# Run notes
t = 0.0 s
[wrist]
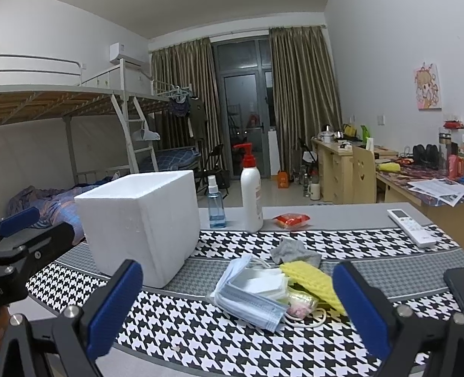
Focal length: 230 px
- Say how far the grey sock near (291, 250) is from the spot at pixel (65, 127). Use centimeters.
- Approximately 293 cm.
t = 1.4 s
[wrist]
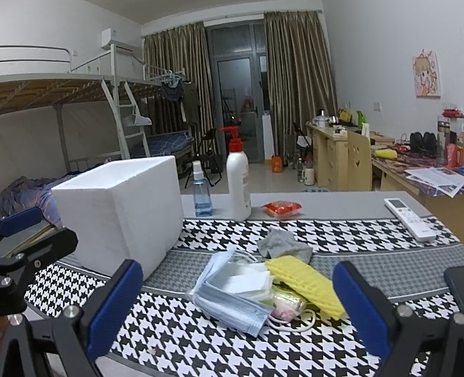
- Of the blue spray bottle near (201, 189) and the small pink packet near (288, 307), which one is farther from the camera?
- The blue spray bottle.
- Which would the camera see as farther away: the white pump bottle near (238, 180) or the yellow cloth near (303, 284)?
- The white pump bottle.
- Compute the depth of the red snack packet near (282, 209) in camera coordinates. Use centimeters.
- Approximately 49 cm.
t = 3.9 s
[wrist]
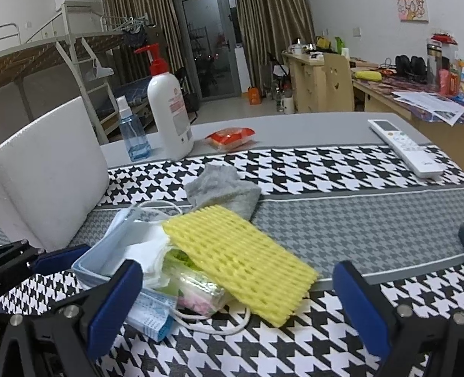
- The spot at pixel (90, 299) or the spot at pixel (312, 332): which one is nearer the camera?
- The spot at pixel (90, 299).
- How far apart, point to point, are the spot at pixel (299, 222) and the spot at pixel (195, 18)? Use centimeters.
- Approximately 412 cm.
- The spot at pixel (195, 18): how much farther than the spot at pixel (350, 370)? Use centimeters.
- Approximately 298 cm.
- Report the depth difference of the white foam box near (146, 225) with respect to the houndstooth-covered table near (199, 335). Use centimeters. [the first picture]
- Approximately 7 cm.
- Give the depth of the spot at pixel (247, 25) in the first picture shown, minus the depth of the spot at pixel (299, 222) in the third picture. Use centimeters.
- 324 cm.
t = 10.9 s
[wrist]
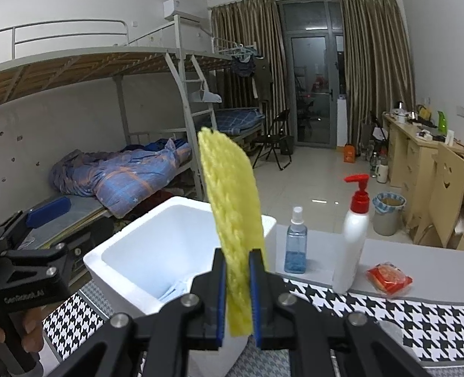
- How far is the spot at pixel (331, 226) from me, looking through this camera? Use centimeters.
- Approximately 173 cm.
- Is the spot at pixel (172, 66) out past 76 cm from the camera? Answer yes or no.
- Yes.
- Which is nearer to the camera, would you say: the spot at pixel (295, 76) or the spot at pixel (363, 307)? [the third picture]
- The spot at pixel (363, 307).
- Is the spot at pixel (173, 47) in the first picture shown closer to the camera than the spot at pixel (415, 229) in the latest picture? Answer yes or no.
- No.
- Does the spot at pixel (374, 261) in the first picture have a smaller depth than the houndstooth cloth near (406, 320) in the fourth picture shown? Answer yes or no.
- No.
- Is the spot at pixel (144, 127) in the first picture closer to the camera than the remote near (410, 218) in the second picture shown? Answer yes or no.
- No.
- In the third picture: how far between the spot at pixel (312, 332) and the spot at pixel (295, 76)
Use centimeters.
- Approximately 263 cm.
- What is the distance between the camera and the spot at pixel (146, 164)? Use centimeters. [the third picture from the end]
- Approximately 43 cm.
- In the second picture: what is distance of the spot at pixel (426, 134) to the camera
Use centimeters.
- Approximately 95 cm.
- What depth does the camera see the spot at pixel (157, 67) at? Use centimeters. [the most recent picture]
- Approximately 235 cm.
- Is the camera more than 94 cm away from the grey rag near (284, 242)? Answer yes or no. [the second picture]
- No.
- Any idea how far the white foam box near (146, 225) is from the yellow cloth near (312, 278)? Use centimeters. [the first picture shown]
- Approximately 24 cm.
